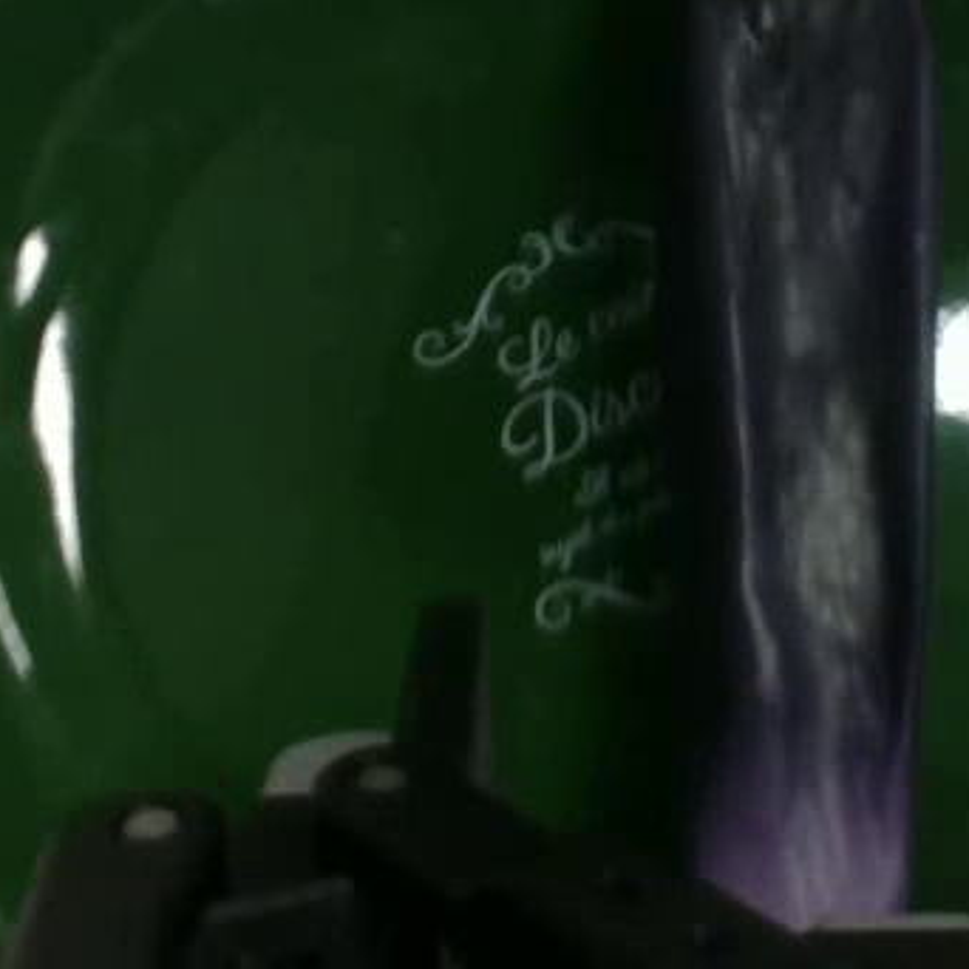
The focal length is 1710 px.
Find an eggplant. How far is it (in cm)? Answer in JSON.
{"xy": [797, 463], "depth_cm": 23.0}
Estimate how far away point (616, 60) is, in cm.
26.7
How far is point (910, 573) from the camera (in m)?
0.23
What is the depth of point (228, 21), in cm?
26.2
